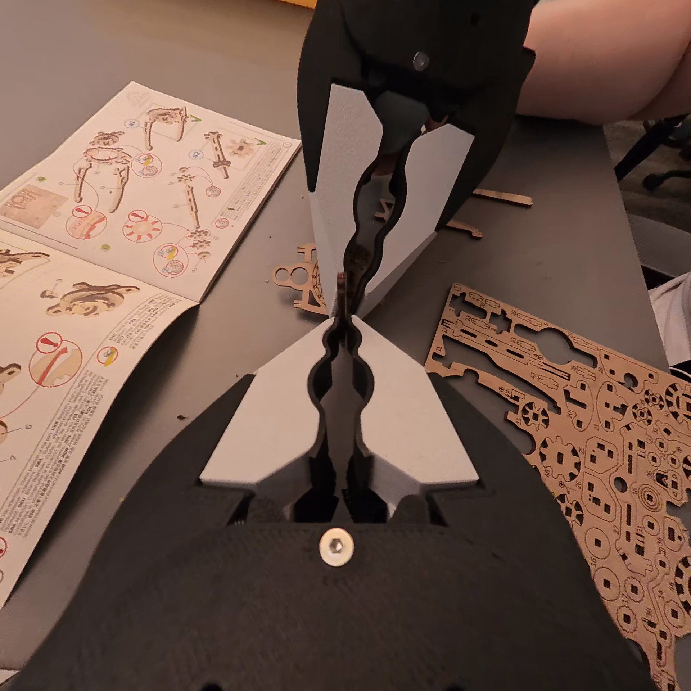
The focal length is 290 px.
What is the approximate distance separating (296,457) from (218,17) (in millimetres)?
408

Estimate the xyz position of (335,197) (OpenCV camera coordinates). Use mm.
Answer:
(-5, -68, 132)

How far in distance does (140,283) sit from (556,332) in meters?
0.26

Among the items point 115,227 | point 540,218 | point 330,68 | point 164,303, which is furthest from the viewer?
point 540,218

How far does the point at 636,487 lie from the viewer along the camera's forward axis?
15.7 cm

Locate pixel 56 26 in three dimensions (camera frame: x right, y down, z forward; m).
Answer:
(-0.242, -0.267, 0.243)

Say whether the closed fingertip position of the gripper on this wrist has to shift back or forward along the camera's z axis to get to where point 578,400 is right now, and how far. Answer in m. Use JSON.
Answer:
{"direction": "forward", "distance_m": 0.019}

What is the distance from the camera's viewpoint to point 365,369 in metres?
0.10

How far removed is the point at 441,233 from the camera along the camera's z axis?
0.21 m

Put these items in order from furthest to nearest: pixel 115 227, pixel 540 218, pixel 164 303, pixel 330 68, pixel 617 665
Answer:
1. pixel 540 218
2. pixel 115 227
3. pixel 164 303
4. pixel 330 68
5. pixel 617 665

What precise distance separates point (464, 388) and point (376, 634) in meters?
0.14

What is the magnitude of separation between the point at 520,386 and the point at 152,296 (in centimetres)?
21.8

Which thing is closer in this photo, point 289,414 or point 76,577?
point 289,414

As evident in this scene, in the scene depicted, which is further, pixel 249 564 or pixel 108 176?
pixel 108 176

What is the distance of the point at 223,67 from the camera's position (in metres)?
0.25

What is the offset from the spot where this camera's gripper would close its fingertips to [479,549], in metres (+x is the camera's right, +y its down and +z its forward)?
(0.024, 0.049, -0.103)

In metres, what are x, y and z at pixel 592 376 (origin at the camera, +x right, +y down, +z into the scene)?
(0.152, 0.019, 0.179)

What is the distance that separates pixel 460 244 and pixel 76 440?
0.24 m

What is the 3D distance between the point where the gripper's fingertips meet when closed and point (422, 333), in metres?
0.06

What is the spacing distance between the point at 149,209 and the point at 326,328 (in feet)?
0.52

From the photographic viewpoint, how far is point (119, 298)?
15.3 centimetres

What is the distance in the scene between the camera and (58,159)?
0.635 ft

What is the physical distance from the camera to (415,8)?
108 millimetres

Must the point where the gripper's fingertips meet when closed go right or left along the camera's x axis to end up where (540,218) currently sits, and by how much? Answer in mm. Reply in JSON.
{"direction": "right", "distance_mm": 153}

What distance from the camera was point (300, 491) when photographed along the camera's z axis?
0.238ft

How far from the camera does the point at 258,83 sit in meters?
0.25
